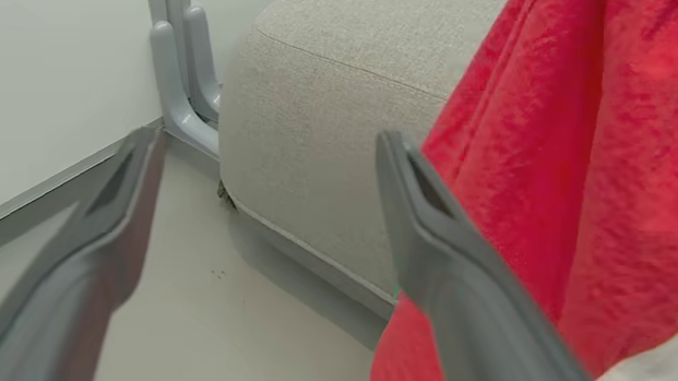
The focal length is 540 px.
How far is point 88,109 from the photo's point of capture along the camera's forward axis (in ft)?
2.489

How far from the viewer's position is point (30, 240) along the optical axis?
74.7 centimetres

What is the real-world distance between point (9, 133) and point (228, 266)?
359 millimetres

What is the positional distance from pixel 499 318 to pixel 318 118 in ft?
1.499

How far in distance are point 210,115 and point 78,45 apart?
269 mm

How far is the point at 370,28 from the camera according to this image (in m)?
0.530

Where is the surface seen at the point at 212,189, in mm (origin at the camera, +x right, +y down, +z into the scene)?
(-208, -4, 870)

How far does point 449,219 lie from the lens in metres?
0.100

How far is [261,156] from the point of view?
59.9 centimetres

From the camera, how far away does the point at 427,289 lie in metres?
0.098

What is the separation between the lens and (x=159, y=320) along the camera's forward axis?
0.677 metres

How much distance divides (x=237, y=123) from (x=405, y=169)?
52.4 cm

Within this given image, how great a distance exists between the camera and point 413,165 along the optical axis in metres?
0.111

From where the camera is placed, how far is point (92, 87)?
2.450 ft

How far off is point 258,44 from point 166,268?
1.168ft

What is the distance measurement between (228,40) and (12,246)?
0.504 m

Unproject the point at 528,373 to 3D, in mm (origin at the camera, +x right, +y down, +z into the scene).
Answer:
(25, 24, 75)

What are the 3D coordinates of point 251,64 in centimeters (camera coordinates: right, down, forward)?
(-9.4, -14.1, 57.5)
